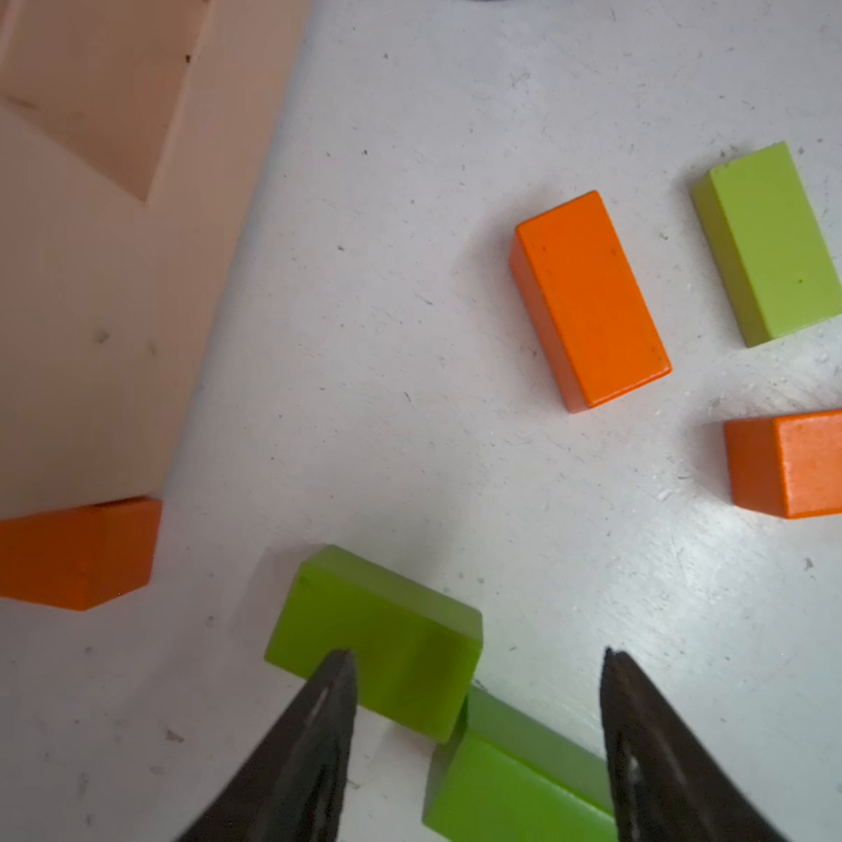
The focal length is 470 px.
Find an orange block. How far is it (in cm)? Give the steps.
Pixel: (566, 261)
Edge pixels: (546, 213), (622, 394)
Size in the image = √((622 − 546)² + (394 − 213)²) = 196 px
Actual size ≈ 5.8 cm
Depth = focal length × actual size / size in the image = 470 × 5.8 / 196 = 13.9 cm
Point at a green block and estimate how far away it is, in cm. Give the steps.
Pixel: (753, 208)
Edge pixels: (736, 160), (799, 328)
Size in the image = √((799 − 736)² + (328 − 160)²) = 179 px
Actual size ≈ 5.9 cm
Depth = focal length × actual size / size in the image = 470 × 5.9 / 179 = 15.5 cm
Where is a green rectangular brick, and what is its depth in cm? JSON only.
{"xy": [515, 784], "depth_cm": 13.7}
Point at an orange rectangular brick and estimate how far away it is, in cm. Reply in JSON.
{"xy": [75, 556], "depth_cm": 14.2}
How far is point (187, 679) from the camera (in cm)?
16.8
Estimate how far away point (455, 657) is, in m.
0.139
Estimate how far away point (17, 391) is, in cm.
10.5
